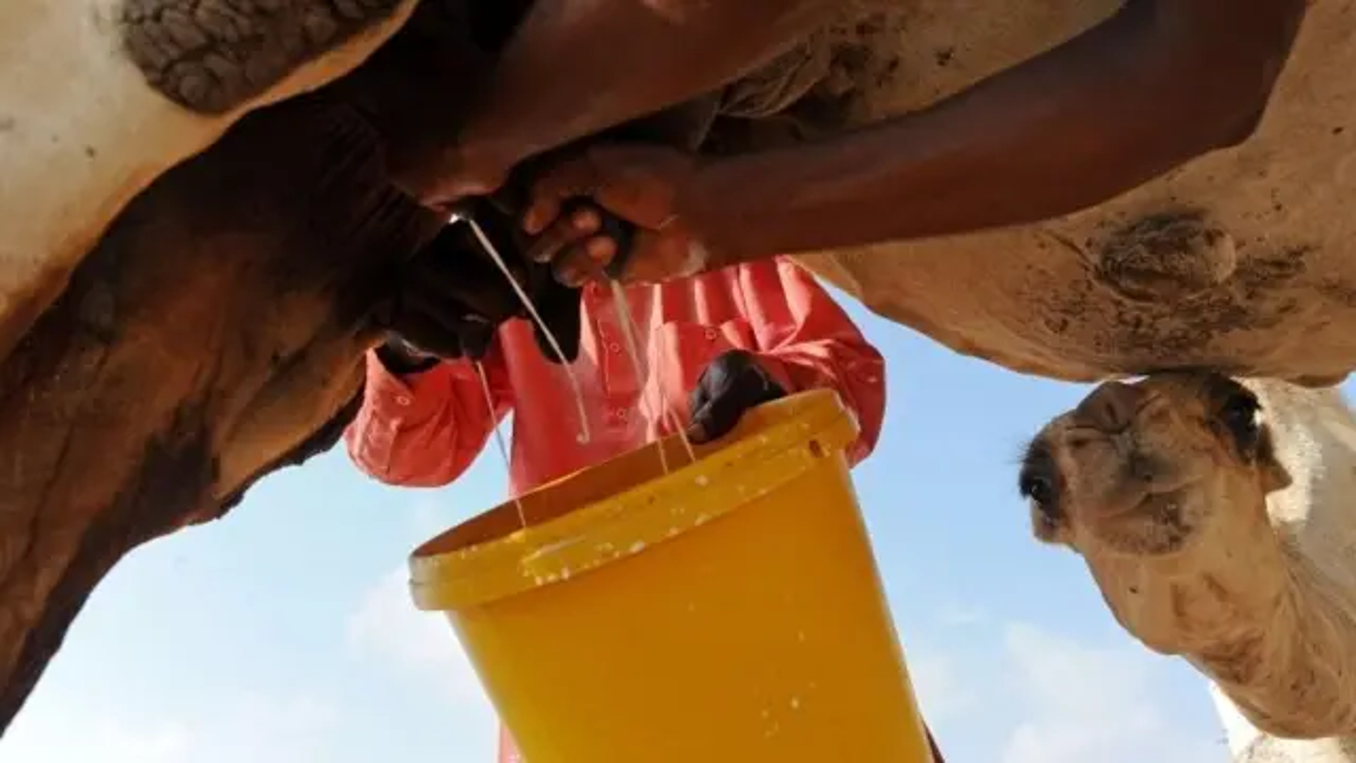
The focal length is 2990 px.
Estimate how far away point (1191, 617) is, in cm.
283.4
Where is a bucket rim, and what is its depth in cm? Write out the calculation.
Pixel: (630, 509)
Edge pixels: (414, 590), (854, 420)
Size in the image = sqrt((854 - 414)^2 + (590 - 420)^2) = 472 px
Physical size ≈ 31.8 cm
Depth = focal length * physical size / size in the image = 2990 * 31.8 / 472 = 201.4 cm
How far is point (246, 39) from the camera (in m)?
1.822
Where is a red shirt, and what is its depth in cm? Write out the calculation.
Pixel: (609, 382)
Edge pixels: (346, 441), (850, 323)
Size in the image = sqrt((850 - 346)^2 + (441 - 323)^2) = 518 px
Physical size ≈ 51.9 cm
Depth = focal length * physical size / size in the image = 2990 * 51.9 / 518 = 299.6 cm
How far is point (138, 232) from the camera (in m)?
1.930
